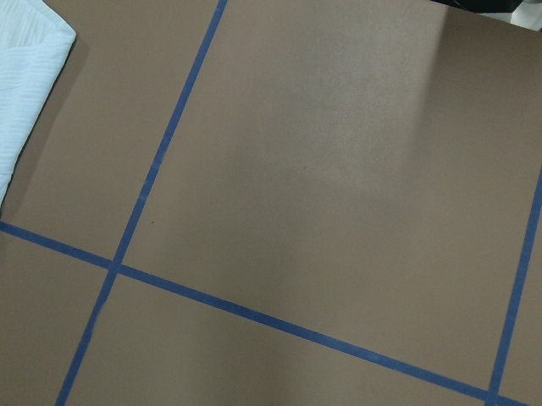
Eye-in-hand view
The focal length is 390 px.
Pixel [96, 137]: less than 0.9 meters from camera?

Yes.

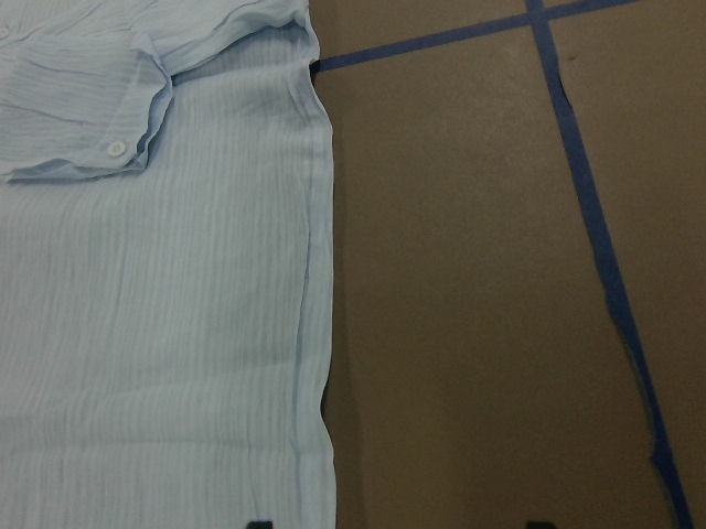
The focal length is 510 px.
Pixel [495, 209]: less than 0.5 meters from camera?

Yes.

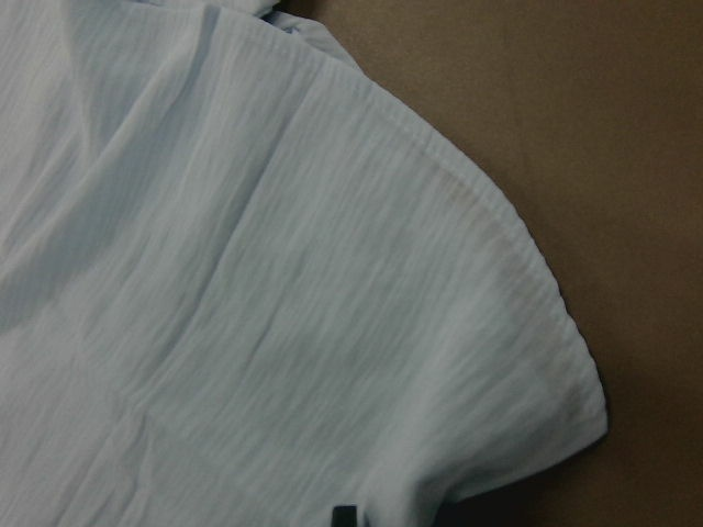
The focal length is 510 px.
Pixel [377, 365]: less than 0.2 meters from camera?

Yes.

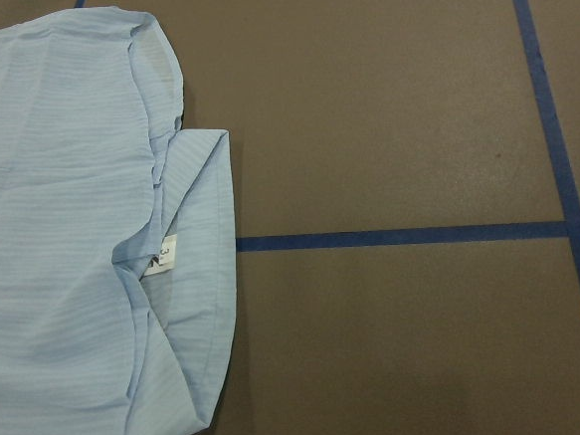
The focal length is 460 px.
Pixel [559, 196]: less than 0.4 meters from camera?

Yes.

